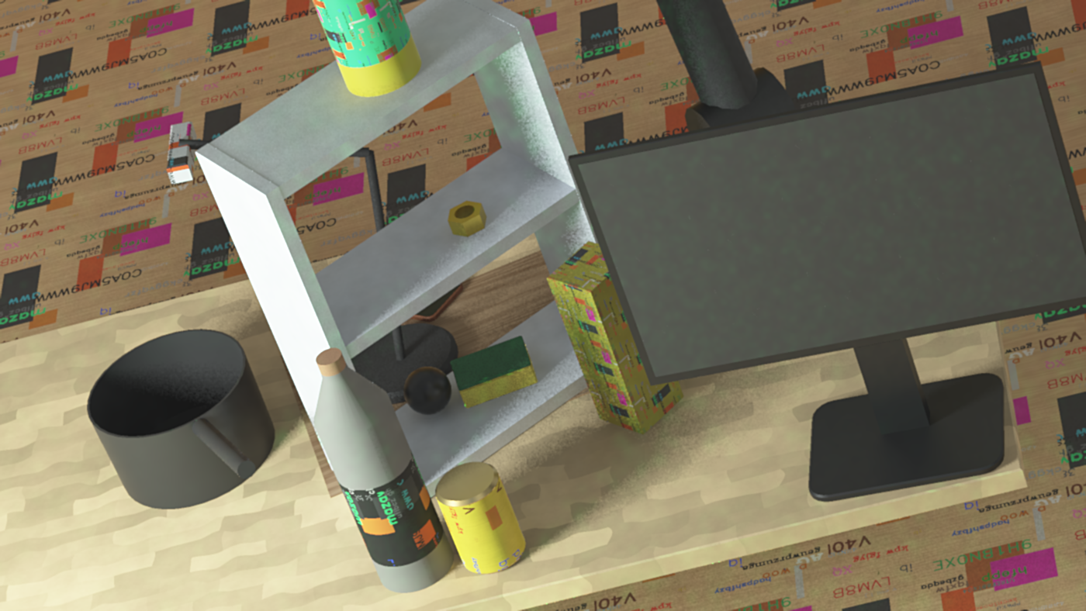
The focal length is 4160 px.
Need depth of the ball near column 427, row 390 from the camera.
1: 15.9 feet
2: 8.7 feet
1

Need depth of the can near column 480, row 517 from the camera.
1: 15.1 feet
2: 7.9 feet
1

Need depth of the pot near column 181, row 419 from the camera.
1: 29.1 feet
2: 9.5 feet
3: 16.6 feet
3

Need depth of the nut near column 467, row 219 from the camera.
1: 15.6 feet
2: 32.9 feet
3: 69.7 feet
1

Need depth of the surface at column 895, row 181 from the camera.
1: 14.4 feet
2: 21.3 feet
1

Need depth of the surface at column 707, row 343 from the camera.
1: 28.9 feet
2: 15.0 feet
2

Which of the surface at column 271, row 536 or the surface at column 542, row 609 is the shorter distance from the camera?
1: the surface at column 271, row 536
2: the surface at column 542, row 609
1

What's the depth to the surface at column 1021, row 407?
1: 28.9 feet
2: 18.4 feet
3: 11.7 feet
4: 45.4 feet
2

